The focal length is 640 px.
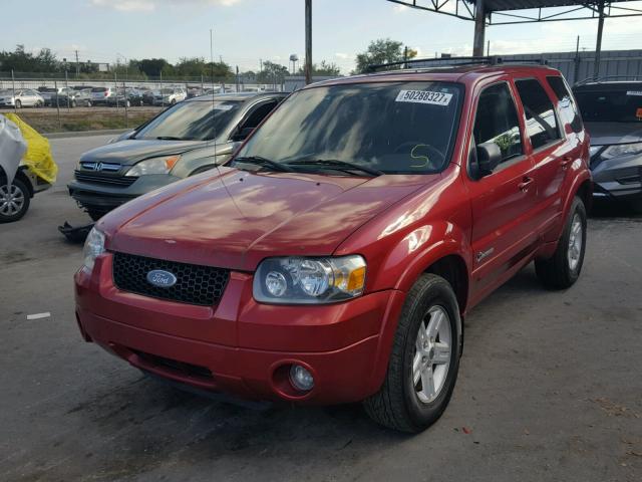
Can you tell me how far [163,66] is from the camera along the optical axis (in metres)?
65.2

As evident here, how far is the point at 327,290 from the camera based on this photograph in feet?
8.78

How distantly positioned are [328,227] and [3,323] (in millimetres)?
3252

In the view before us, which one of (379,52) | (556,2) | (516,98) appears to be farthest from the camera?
(379,52)

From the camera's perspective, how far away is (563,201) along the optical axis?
5.03 meters

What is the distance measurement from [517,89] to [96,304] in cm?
319

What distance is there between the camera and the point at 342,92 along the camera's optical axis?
4.34m

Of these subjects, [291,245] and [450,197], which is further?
[450,197]

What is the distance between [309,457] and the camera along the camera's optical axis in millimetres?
3027

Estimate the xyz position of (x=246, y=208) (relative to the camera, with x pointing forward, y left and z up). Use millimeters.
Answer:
(3215, 376, 164)

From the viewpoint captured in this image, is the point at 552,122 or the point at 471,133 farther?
the point at 552,122

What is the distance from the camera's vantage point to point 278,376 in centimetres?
273

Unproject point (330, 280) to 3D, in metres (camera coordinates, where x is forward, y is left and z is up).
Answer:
(2.68, -0.04, -0.17)

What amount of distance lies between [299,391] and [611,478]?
1.43 m

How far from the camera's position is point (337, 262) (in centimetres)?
270

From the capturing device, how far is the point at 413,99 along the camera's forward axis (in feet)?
13.0

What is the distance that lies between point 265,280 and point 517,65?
323cm

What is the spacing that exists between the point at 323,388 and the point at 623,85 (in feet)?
28.3

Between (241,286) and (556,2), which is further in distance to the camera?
(556,2)

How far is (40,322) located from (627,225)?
6.85 metres

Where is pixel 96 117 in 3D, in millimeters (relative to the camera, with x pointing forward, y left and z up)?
(30281, 10620, 5821)

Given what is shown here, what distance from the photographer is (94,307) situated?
10.3 ft

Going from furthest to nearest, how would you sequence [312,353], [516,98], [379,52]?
[379,52] → [516,98] → [312,353]
